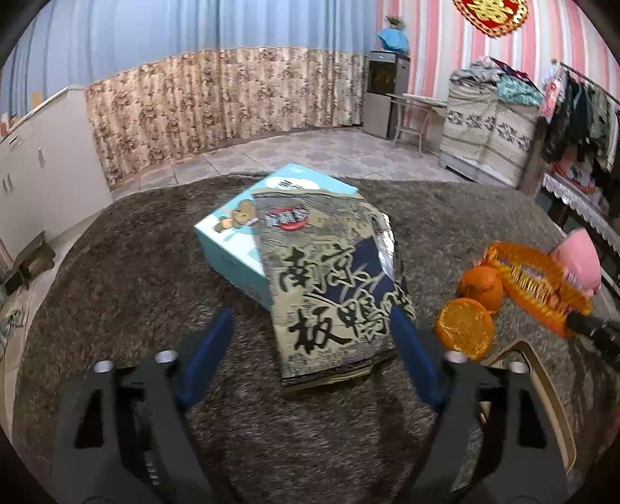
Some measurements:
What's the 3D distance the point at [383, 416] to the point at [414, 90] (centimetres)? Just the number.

287.8

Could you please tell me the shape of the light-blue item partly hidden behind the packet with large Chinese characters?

A rectangular box

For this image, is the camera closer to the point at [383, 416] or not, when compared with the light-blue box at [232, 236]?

Yes.

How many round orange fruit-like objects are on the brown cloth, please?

There are two round orange fruit-like objects on the cloth.

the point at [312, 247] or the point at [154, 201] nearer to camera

point at [312, 247]

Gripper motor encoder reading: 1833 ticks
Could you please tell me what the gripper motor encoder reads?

The gripper motor encoder reads 1833 ticks.

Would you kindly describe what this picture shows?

A gripper with blue pads is in front of a packet with large Chinese characters leaning on a light-blue box, with orange objects and a pink item nearby on a brown cloth, in a room with curtains and hanging clothes.

